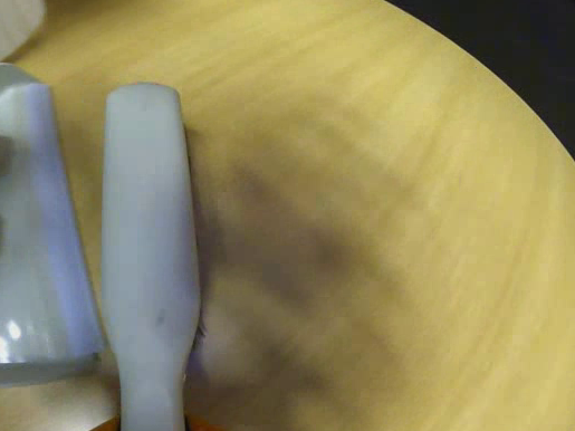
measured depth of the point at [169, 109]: 13 centimeters
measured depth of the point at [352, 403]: 16 centimeters
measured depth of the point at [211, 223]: 18 centimeters
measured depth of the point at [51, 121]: 17 centimeters
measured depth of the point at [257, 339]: 16 centimeters
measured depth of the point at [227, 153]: 20 centimeters
